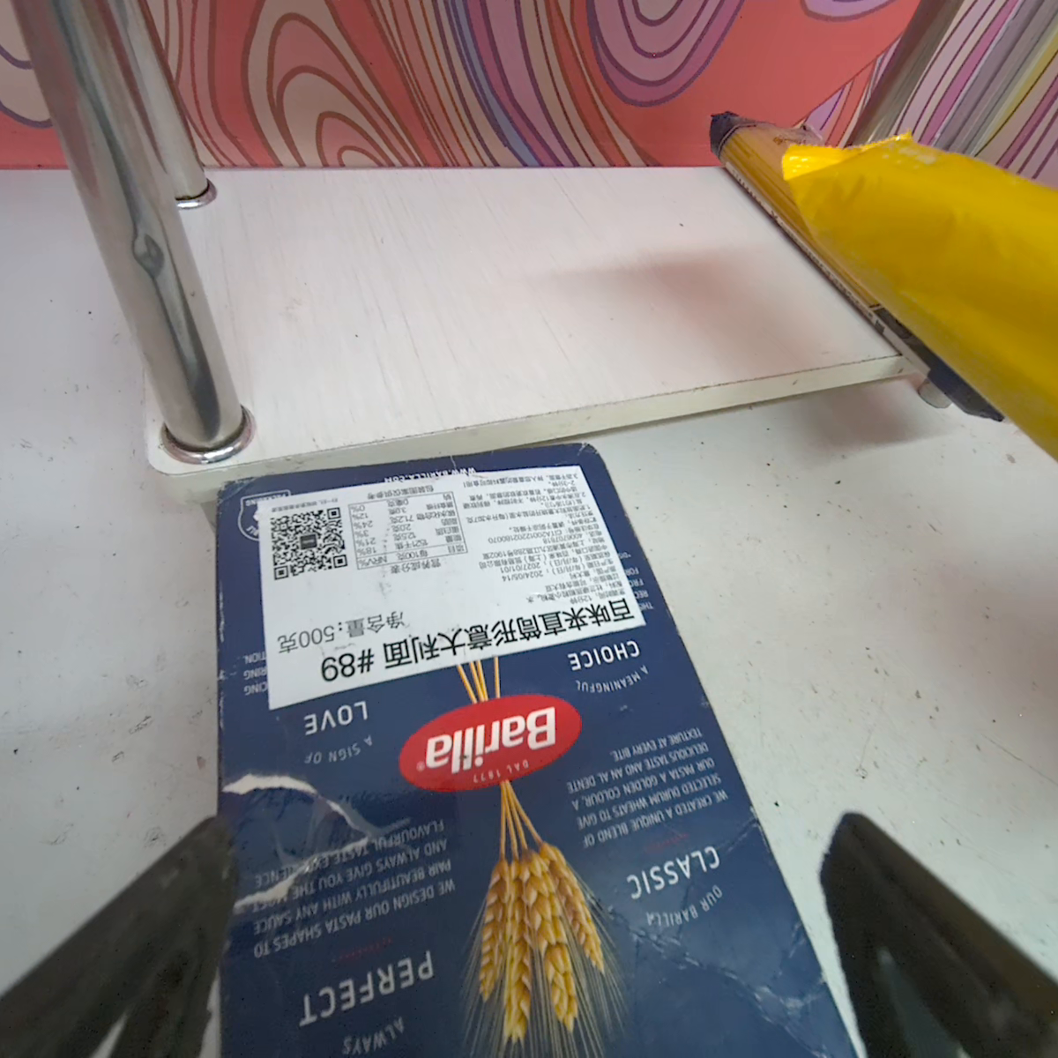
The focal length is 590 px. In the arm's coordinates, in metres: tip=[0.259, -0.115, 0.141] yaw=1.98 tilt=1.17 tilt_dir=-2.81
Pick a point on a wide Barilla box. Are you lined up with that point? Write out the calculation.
Wide Barilla box: pixel (453, 733)
Going straight down, the gripper lands at: (479, 915)
Error right in the picture ≈ -0.009 m
Error up in the picture ≈ 0.039 m
Picture right, in the arm's axes = (cos(yaw), sin(yaw)) = (cos(1.98), sin(1.98)) = (-0.398, 0.917)
Picture up, in the arm's axes = (-sin(yaw), cos(yaw)) = (-0.917, -0.398)
Move = error right · picture right + error up · picture up = -0.009 · (-0.398, 0.917) + 0.039 · (-0.917, -0.398) = (-0.032, -0.024) m
Goal = tip + move = (0.259, -0.115) + (-0.032, -0.024) = (0.227, -0.139) m
Distance to move = √((-0.032)² + (-0.024)²) = 0.040 m
Lined up (within 0.02 m)? 0.040 ≥ 0.02, so no
